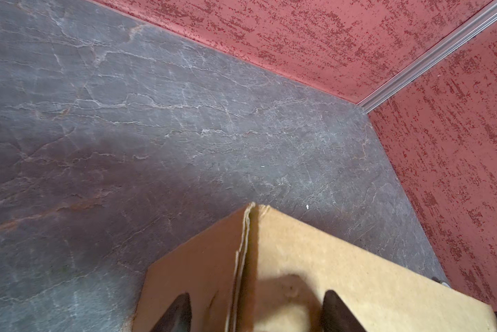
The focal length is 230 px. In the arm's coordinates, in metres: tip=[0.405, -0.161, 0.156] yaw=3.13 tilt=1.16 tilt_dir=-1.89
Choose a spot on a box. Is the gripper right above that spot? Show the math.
Box: at (375, 300)
Spot straight below the gripper: (254, 307)
Gap right in the picture: about 0.067 m
Gap up in the picture: about 0.005 m
Picture right, in the arm's axes = (cos(yaw), sin(yaw)) = (cos(3.13), sin(3.13)) = (-1.000, 0.012)
Picture up, in the arm's axes = (-sin(yaw), cos(yaw)) = (-0.012, -1.000)
Move = gap right * picture right + gap up * picture up = 0.067 * (-1.000, 0.012) + 0.005 * (-0.012, -1.000) = (-0.067, -0.004) m
Target = tip + move = (0.405, -0.161) + (-0.067, -0.004) = (0.338, -0.165) m
Distance to move = sqrt((-0.067)^2 + (-0.004)^2) = 0.067 m
Lined up (within 0.02 m)? 0.067 >= 0.02, so no
